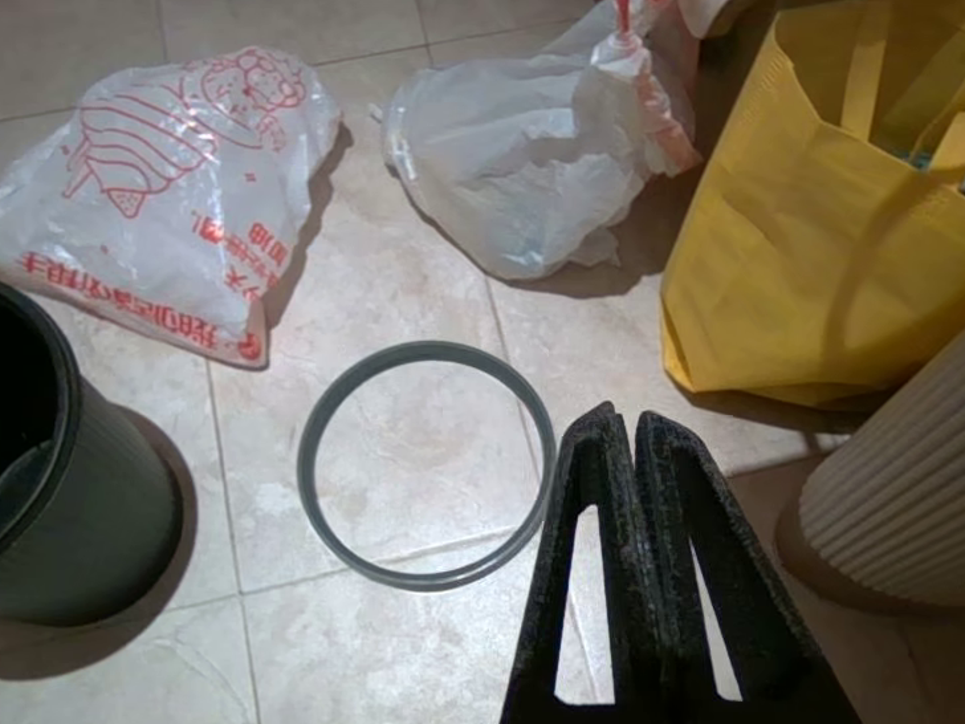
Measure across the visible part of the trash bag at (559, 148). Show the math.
Physical size ≈ 21.1 cm
Opposite edges: (524, 58), (604, 261)
Size in pixels = √((604 - 524)² + (261 - 58)²) = 218 px
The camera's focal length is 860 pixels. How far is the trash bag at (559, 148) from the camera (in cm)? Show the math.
Depth = focal length × physical size / size in pixels = 860 × 21.1 / 218 = 83.2 cm
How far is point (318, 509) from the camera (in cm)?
83.8
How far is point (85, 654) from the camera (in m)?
0.79
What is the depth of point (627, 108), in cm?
64.1
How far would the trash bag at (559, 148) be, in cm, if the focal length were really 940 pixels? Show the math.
Depth = focal length × physical size / size in pixels = 940 × 21.1 / 218 = 91.0 cm
